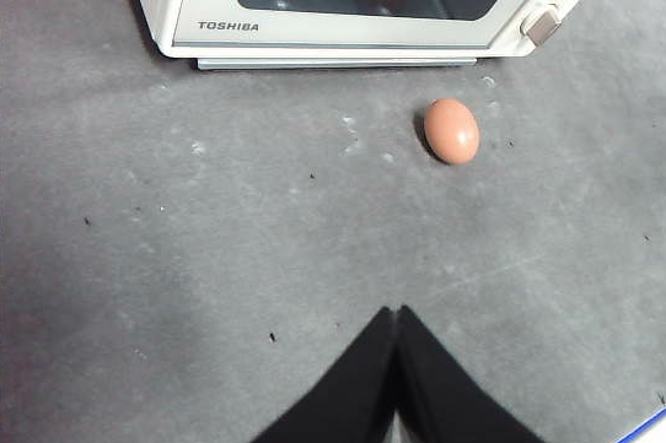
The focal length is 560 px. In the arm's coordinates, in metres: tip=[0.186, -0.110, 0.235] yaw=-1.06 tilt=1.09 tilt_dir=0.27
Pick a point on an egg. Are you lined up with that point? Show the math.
Egg: at (451, 125)
Going straight down, the gripper lands: below the image
Gap right in the image ≈ 0.131 m
Gap up in the image ≈ 0.282 m
Image right, in the arm's axes = (cos(yaw), sin(yaw)) = (cos(-1.06), sin(-1.06)) = (0.489, -0.872)
Image up, in the arm's axes = (-sin(yaw), cos(yaw)) = (0.872, 0.489)
Move = gap right × image right + gap up × image up = 0.131 × (0.489, -0.872) + 0.282 × (0.872, 0.489) = (0.310, 0.024) m
New position = tip + move = (0.186, -0.110) + (0.310, 0.024) = (0.496, -0.086) m
Distance to move = √(0.310² + 0.024²) = 0.311 m
Lined up (within 0.02 m)? 0.311 ≥ 0.02, so no
